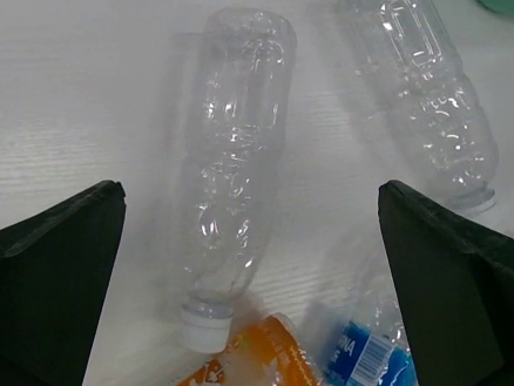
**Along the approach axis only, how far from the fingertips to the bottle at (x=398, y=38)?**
8.2 inches

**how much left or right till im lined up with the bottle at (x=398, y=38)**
4.3 inches to the right

